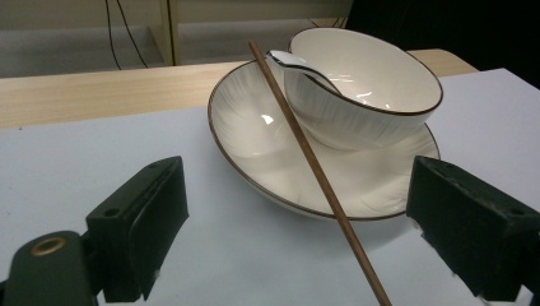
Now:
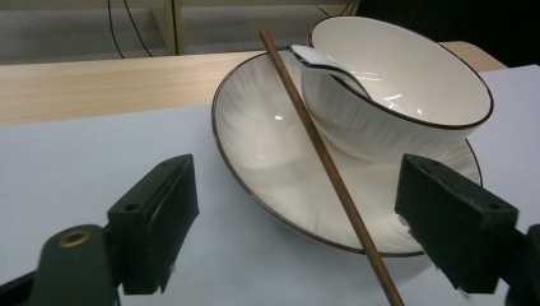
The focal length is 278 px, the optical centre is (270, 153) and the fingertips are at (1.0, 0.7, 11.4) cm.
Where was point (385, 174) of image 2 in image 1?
[360, 158]
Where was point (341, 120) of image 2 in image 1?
[316, 112]
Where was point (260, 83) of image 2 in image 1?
[250, 86]
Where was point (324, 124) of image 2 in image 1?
[303, 117]
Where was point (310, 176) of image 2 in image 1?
[293, 162]
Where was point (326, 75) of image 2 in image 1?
[301, 75]
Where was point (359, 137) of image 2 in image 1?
[331, 126]
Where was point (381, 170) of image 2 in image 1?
[356, 157]
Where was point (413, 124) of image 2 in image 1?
[373, 112]
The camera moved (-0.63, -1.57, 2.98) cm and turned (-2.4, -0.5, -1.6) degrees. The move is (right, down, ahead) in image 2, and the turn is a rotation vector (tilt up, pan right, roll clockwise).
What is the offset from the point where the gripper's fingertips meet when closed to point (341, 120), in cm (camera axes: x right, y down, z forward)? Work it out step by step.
Match in image 1: (316, 112)
Lens distortion: small
Corrected for the turn = (316, 112) rotated by (2.4, 0.5, 1.6) degrees = (320, 101)
Shift in x = 320 − 341 = -21 px
Pixels from centre = 320 − 270 = 50 px
Depth = (focal length × move right − pixels from centre × move ahead) ÷ shift = (278 × (-0.63) − 50 × 2.98) ÷ (-21) = (-175.14 − 149) ÷ (-21) = -324.14 ÷ (-21) = 15.4 cm
Right of the camera = (x − centre x) × depth ÷ focal length = (341 − 270) × 15.4 ÷ 278 = 3.9 cm
Down from the camera = (y − centre y) × depth ÷ focal length = (120 − 153) × 15.4 ÷ 278 = -1.8 cm
From the fingertips = (right, down, depth) − fingertips = (3.9, -1.8, 15.4) − (1.0, 0.7, 11.4) = (2.9, -2.5, 4.0) cm
Would the fingertips close on that exact spot? no
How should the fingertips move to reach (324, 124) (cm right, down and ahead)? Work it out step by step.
Match in image 1: (303, 117)
Lens distortion: small
Corrected for the turn = (303, 117) rotated by (2.4, 0.5, 1.6) degrees = (307, 106)
Shift in y = 106 − 124 = -18 px
Pixels from centre = 106 − 153 = -47 px
Depth = (focal length × move down − pixels from centre × move ahead) ÷ shift = (278 × (-1.57) − (-47) × 2.98) ÷ (-18) = (-436.46 − (-140.06)) ÷ (-18) = -296.4 ÷ (-18) = 16.5 cm
Right of the camera = (x − centre x) × depth ÷ focal length = (324 − 270) × 16.5 ÷ 278 = 3.2 cm
Down from the camera = (y − centre y) × depth ÷ focal length = (124 − 153) × 16.5 ÷ 278 = -1.7 cm
From the fingertips = (right, down, depth) − fingertips = (3.2, -1.7, 16.5) − (1.0, 0.7, 11.4) = (2.2, -2.4, 5.1) cm
Would the fingertips close on that exact spot? no
